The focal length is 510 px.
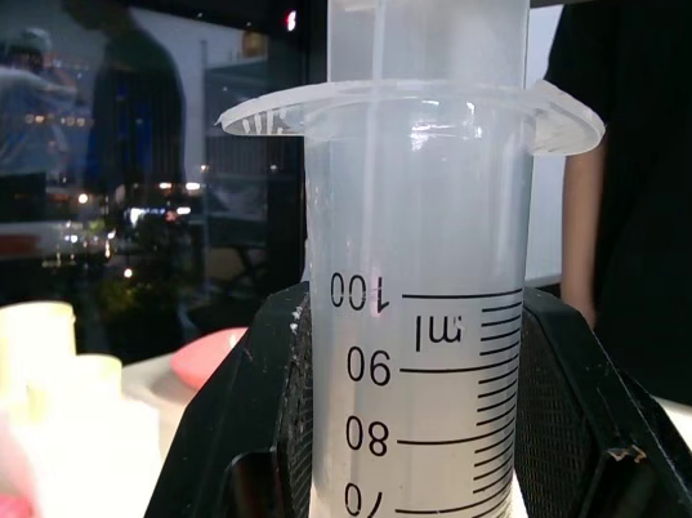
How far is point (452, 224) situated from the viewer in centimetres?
7.1

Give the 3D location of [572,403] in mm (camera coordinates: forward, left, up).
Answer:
(65, -29, -19)

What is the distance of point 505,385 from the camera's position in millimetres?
76

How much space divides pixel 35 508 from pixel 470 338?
0.383 meters

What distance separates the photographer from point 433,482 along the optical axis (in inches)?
2.95

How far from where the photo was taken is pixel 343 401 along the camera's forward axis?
0.253 ft

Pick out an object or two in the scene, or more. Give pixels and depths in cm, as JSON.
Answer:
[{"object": "person", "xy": [581, 228], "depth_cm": 69.9}]

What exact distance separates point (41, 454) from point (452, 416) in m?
0.347

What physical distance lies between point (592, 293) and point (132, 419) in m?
0.603

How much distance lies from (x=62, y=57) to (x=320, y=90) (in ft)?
3.518

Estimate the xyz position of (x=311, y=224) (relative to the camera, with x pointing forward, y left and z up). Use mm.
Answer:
(81, 5, 5)

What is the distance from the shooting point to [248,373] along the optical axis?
0.071 metres

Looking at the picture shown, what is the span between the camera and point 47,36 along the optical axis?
0.926 m

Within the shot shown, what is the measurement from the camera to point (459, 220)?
2.79 inches

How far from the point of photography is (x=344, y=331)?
0.247ft
